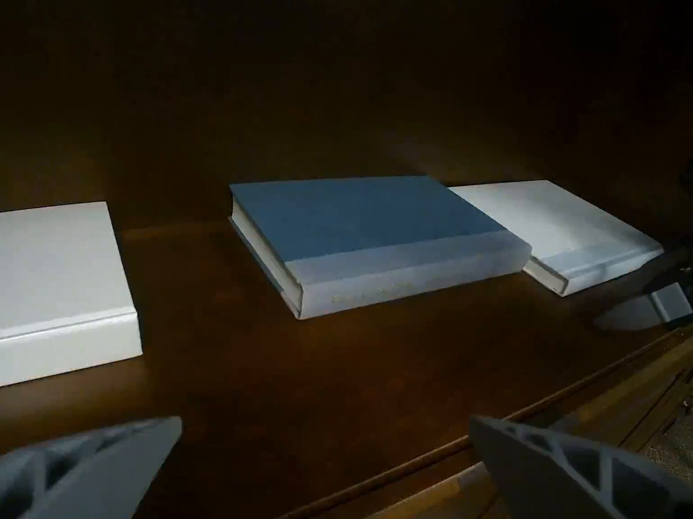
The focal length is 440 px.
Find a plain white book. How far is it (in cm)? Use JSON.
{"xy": [583, 248], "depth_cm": 44.3}
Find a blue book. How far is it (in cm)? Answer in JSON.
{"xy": [338, 245], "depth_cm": 34.4}
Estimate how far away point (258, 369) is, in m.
0.27
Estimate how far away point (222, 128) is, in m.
0.36
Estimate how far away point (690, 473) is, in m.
1.17
